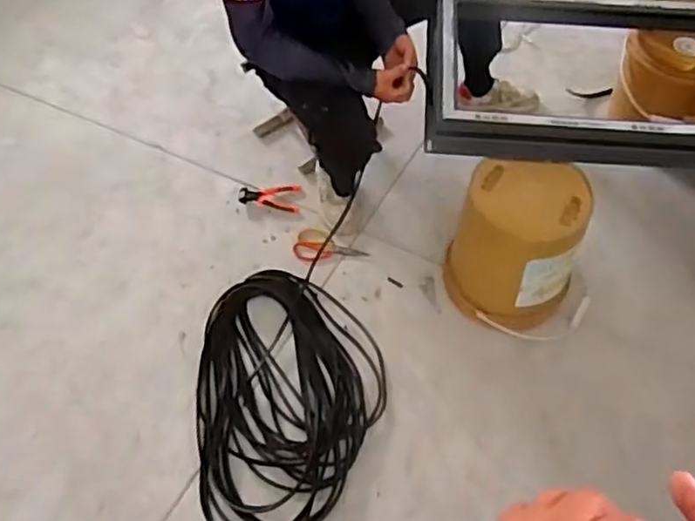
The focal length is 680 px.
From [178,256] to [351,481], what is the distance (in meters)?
0.743

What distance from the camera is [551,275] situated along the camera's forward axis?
1.483 meters

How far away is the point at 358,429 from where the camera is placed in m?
1.497

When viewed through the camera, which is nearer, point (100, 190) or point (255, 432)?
point (255, 432)

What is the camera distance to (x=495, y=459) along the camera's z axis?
1458 millimetres

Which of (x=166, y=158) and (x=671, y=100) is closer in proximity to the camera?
(x=671, y=100)

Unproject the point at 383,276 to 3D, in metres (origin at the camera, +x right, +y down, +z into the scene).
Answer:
(0.092, 0.041, 1.724)

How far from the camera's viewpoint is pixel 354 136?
1557mm

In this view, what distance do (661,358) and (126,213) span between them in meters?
1.449

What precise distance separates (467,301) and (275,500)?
621mm

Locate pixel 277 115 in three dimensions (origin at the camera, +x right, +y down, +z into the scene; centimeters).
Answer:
(-20.4, -42.7, 200.6)

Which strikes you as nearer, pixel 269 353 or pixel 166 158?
pixel 269 353

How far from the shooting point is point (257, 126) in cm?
202.9

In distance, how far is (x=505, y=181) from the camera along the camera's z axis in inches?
57.50

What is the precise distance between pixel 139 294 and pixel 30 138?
0.606m

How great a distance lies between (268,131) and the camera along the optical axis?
201.7 cm

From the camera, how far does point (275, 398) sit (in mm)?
1545

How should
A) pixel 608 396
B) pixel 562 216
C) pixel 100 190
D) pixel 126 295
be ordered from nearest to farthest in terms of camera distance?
pixel 562 216, pixel 608 396, pixel 126 295, pixel 100 190

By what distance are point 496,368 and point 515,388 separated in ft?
0.209

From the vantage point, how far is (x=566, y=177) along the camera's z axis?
144.1 cm

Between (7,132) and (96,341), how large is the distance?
714 millimetres

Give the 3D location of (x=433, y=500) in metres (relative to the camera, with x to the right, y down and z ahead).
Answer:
(0.180, 0.500, 1.402)

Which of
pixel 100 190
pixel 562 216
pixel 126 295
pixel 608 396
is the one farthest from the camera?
pixel 100 190
